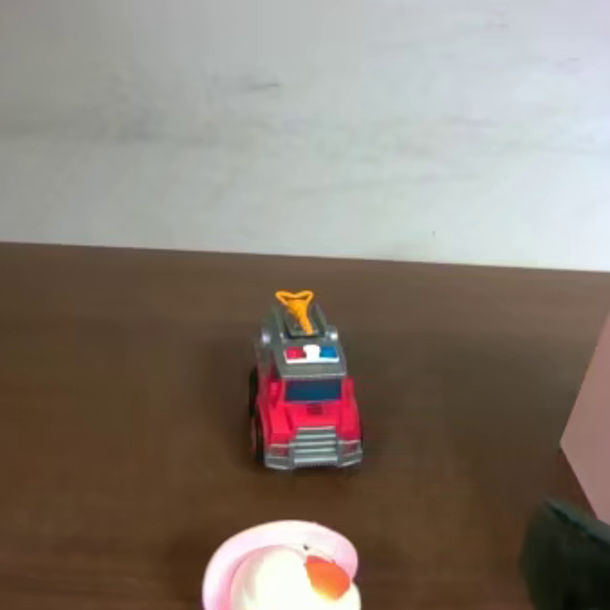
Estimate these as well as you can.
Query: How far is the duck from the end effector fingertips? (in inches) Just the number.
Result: 5.9
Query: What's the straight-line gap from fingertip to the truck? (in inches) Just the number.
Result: 9.3
